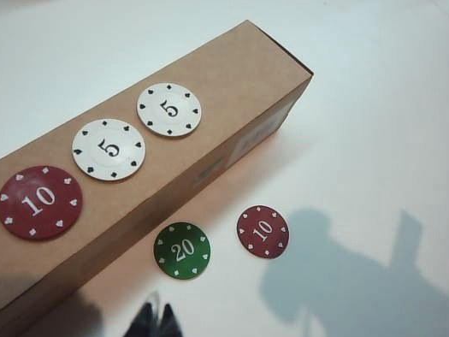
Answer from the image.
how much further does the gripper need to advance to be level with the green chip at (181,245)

139 mm.

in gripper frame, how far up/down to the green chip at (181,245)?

96 mm down.

